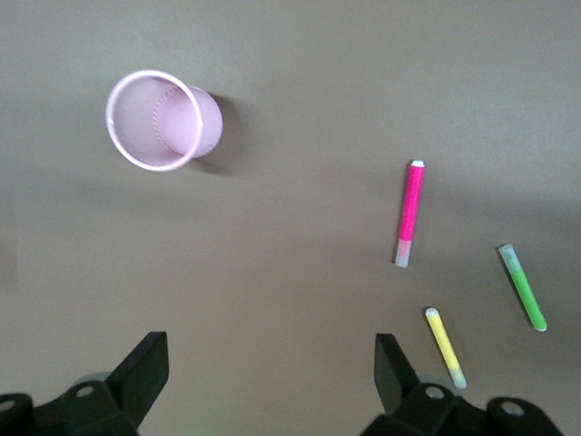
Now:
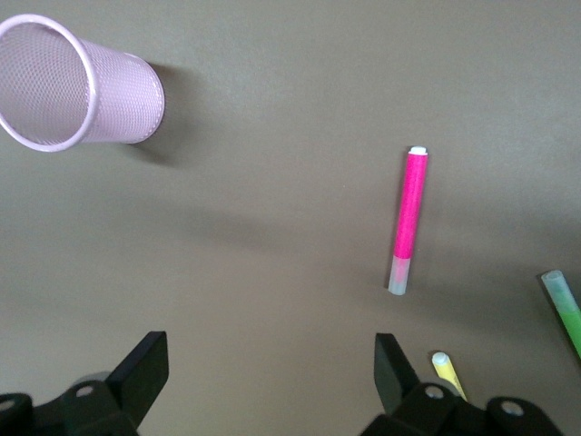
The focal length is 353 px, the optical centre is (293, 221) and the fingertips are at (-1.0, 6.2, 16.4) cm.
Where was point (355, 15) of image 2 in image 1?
[372, 65]
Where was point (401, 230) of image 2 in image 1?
[406, 220]
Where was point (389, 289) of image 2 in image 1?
[396, 263]
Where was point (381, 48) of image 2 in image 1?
[391, 89]
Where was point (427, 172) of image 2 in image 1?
[424, 178]
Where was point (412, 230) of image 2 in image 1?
[413, 220]
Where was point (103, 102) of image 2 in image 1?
[202, 133]
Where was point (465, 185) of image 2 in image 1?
[449, 186]
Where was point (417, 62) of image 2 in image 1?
[416, 99]
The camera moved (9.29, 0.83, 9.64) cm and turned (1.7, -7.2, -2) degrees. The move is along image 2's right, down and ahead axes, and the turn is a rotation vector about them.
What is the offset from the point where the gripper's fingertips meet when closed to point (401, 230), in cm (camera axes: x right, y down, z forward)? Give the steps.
Same point in image 1: (406, 220)
Lens distortion: small
Corrected for the turn = (406, 220) rotated by (-1.7, 7.2, 2) degrees = (457, 236)
Parallax in x = 457 - 401 = 56 px
Pixels from centre = 457 - 293 = 164 px
Depth = (focal length * move right - pixels from centre * move ahead) / parallax = (353 * 9.29 - 164 * 9.64) / 56 = (3279.37 - 1580.96) / 56 = 1698.41 / 56 = 30.3 cm
Right of the camera = (x - centre x) * depth / focal length = (401 - 293) * 30.3 / 353 = 9.3 cm
Down from the camera = (y - centre y) * depth / focal length = (230 - 221) * 30.3 / 353 = 0.8 cm
From the fingertips = (right, down, depth) - fingertips = (9.3, 0.8, 30.3) - (-1.0, 6.2, 16.4) = (10.3, -5.4, 13.9) cm
Between the fingers? no
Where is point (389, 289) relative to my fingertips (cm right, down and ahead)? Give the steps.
Same point in image 1: (396, 263)
Lens distortion: small
Corrected for the turn = (396, 263) rotated by (-1.7, 7.2, 2) degrees = (445, 280)
Parallax in x = 445 - 389 = 56 px
Pixels from centre = 445 - 293 = 152 px
Depth = (focal length * move right - pixels from centre * move ahead) / parallax = (353 * 9.29 - 152 * 9.64) / 56 = (3279.37 - 1465.28) / 56 = 1814.09 / 56 = 32.4 cm
Right of the camera = (x - centre x) * depth / focal length = (389 - 293) * 32.4 / 353 = 8.8 cm
Down from the camera = (y - centre y) * depth / focal length = (289 - 221) * 32.4 / 353 = 6.2 cm
From the fingertips = (right, down, depth) - fingertips = (8.8, 6.2, 32.4) - (-1.0, 6.2, 16.4) = (9.8, 0.0, 16.0) cm
Between the fingers? no
